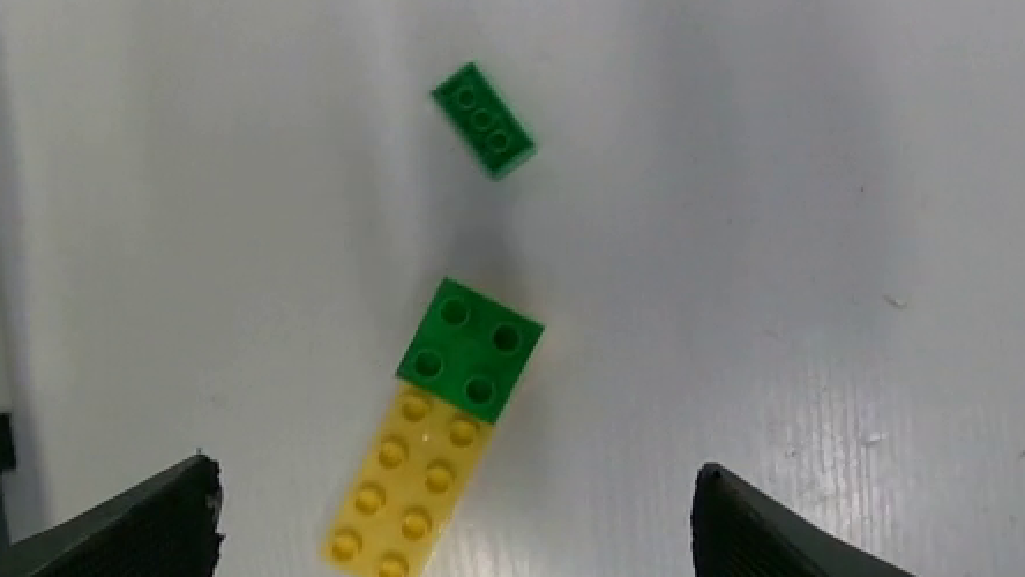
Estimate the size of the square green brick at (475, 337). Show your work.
True span ≈ 3.1 cm
Edge pixels: (444, 399), (494, 301)
Span in pixels = √((494 − 444)² + (399 − 301)²) = 110 px
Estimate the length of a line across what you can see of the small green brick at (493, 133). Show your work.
True span ≈ 3.2 cm
Edge pixels: (451, 77), (516, 164)
Span in pixels = √((516 − 451)² + (164 − 77)²) = 109 px
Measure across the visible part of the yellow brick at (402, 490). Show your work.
True span ≈ 3.0 cm
Edge pixels: (360, 470), (449, 513)
Span in pixels = √((449 − 360)² + (513 − 470)²) = 99 px
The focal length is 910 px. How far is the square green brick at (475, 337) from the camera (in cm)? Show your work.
Distance from the camera = focal length × true span ÷ span in pixels = 910 × 3.1 ÷ 110 = 25.6 cm
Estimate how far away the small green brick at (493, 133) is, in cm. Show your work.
Distance from the camera = focal length × true span ÷ span in pixels = 910 × 3.2 ÷ 109 = 26.7 cm
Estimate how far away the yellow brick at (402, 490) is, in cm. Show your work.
Distance from the camera = focal length × true span ÷ span in pixels = 910 × 3.0 ÷ 99 = 27.6 cm
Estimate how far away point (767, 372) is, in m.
0.270
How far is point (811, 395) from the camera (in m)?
0.269
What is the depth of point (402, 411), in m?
0.273
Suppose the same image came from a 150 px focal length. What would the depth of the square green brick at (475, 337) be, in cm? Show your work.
Distance from the camera = focal length × true span ÷ span in pixels = 150 × 3.1 ÷ 110 = 4.2 cm
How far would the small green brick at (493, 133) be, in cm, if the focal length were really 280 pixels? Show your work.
Distance from the camera = focal length × true span ÷ span in pixels = 280 × 3.2 ÷ 109 = 8.2 cm
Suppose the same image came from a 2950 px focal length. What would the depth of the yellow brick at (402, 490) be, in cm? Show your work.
Distance from the camera = focal length × true span ÷ span in pixels = 2950 × 3.0 ÷ 99 = 89.4 cm
